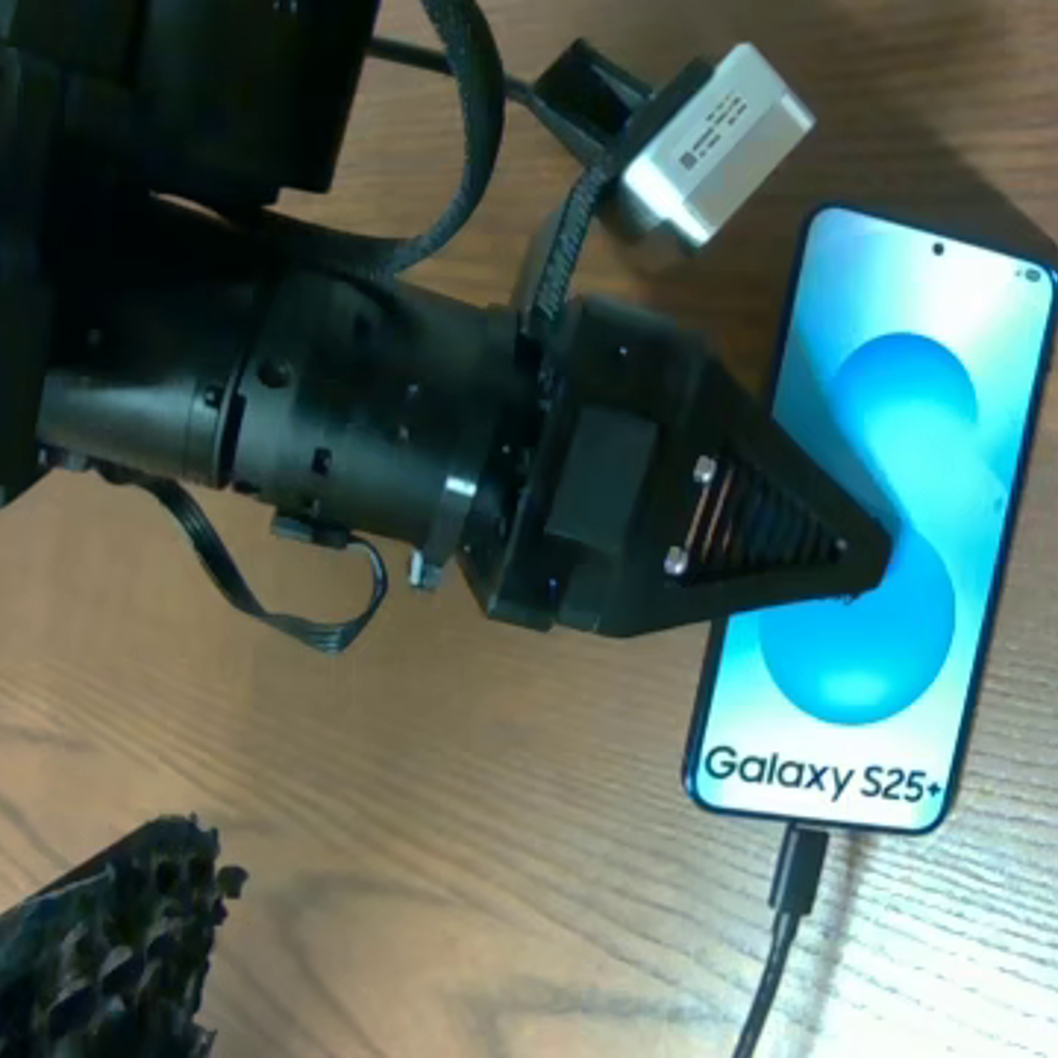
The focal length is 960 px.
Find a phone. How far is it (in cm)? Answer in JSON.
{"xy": [827, 739], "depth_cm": 25.1}
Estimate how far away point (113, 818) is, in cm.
47.5
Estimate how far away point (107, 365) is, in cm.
17.6
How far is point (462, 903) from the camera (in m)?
0.351
